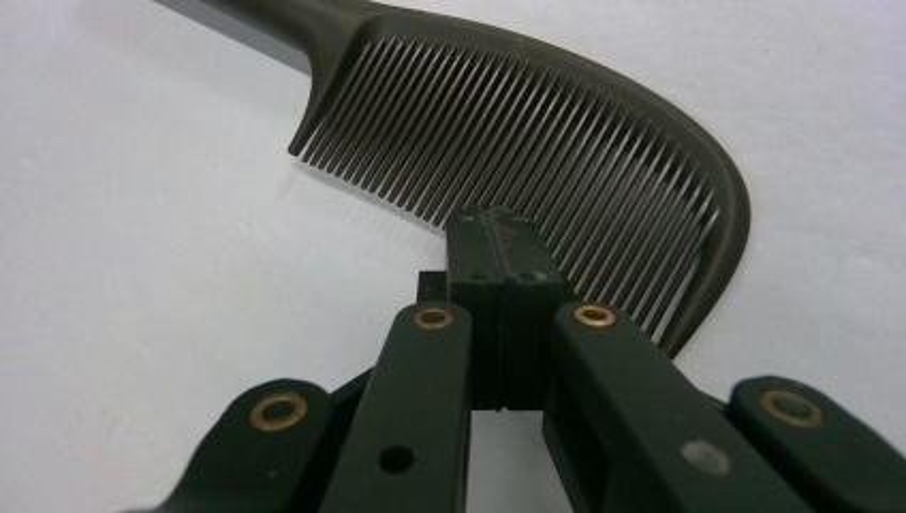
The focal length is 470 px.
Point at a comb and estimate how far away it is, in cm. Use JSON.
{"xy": [464, 118], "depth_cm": 11.6}
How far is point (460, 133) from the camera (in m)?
0.116
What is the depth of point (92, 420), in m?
0.125
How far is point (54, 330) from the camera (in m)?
0.135
